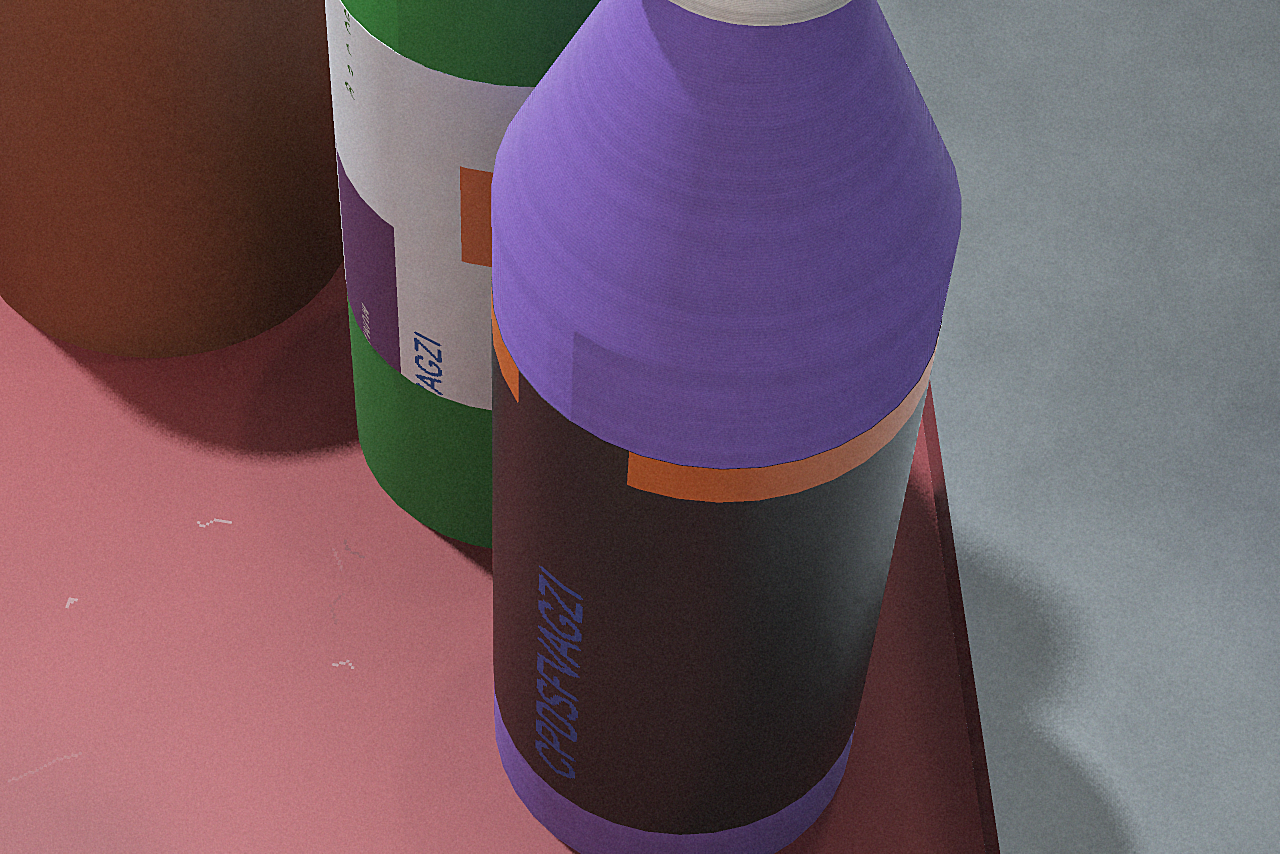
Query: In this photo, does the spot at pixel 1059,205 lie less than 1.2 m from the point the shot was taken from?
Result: yep
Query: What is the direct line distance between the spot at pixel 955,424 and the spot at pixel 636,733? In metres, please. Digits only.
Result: 0.106
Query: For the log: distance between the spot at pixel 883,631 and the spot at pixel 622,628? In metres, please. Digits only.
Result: 0.096
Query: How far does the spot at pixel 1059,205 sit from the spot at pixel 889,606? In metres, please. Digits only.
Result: 0.091
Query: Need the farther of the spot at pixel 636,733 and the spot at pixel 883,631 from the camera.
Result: spot at pixel 883,631
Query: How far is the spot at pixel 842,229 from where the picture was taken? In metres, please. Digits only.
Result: 0.310
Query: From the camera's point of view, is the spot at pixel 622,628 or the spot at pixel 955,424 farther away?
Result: spot at pixel 955,424
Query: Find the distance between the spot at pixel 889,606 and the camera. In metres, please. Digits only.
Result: 0.453
